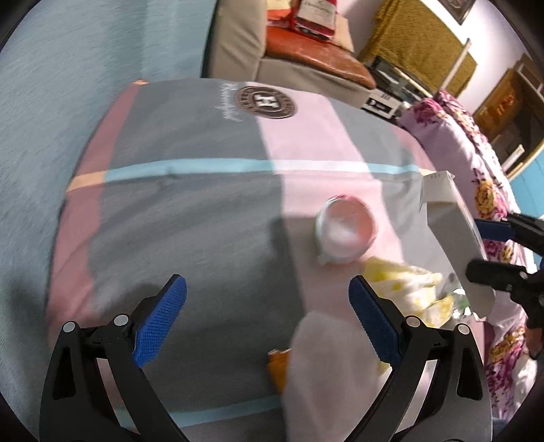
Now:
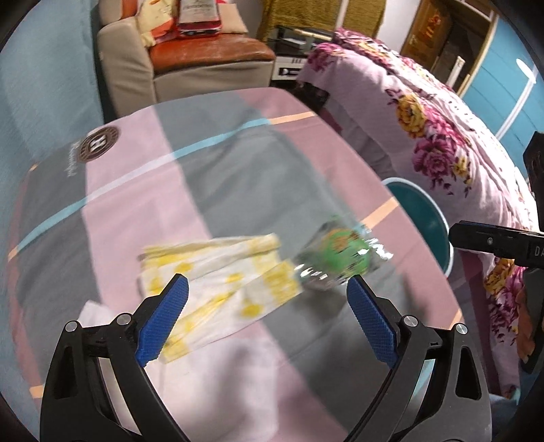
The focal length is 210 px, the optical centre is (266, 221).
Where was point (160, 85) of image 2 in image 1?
[265, 67]
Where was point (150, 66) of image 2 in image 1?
[264, 44]
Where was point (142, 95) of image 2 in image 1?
[243, 68]
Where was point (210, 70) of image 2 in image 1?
[316, 74]
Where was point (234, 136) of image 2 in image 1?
[406, 174]
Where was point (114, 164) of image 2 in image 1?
[302, 139]
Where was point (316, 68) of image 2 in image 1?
[418, 119]
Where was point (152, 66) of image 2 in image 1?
[265, 45]
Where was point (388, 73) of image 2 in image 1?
[476, 152]
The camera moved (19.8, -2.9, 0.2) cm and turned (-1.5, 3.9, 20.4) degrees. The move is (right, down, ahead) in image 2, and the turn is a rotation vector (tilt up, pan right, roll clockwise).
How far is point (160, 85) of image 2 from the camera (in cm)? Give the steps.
Same point in image 1: (265, 67)
Lens distortion: too large to triangulate
Depth ≈ 75.0 cm
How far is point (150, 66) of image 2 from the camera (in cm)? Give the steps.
Same point in image 1: (264, 44)
Lens distortion: too large to triangulate
Depth ≈ 65.1 cm
